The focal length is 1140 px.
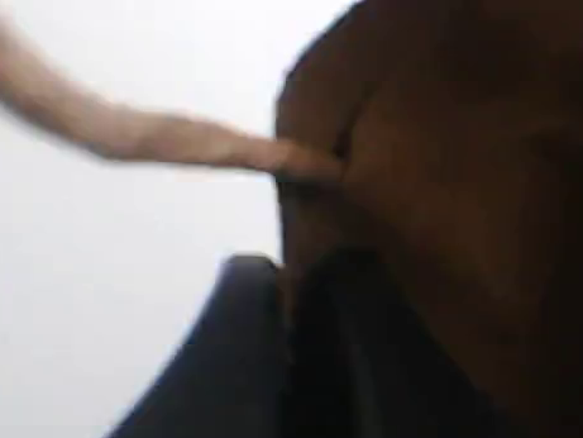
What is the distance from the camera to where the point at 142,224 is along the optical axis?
0.377 meters

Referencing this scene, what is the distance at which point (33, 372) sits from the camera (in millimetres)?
353

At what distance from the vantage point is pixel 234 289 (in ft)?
0.357

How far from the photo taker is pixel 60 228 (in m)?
0.372

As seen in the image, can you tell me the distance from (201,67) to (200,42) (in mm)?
10

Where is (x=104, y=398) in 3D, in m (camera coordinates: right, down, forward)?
(-0.056, 0.053, 0.354)

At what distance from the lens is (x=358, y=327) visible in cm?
10.0

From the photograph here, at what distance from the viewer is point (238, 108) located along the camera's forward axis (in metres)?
0.401

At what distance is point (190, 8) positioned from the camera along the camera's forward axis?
41.4cm

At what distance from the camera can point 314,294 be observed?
4.26 inches

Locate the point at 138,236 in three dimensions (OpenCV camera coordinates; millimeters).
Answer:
(-50, 5, 376)

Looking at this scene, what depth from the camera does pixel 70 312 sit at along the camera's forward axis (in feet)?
1.188

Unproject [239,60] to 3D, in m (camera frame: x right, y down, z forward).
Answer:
(-0.019, -0.057, 0.409)
